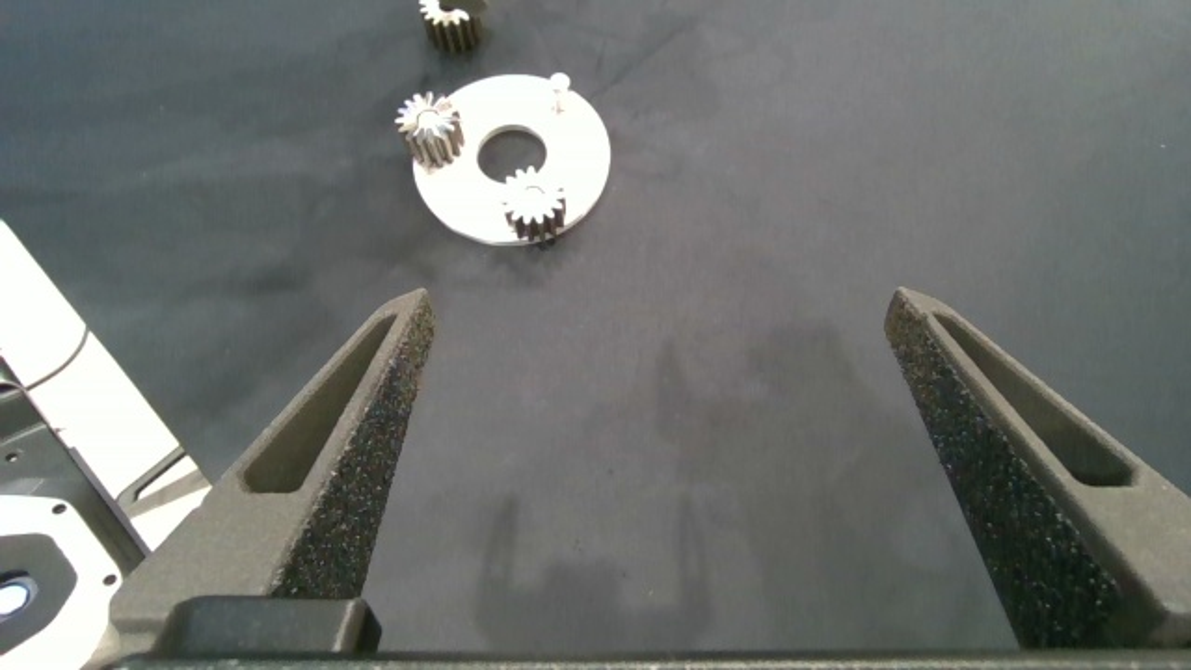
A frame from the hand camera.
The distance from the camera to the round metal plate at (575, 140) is 424 mm.
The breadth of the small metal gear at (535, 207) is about 41 mm.
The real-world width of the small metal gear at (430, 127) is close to 39 mm.
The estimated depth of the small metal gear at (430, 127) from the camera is 395 mm.
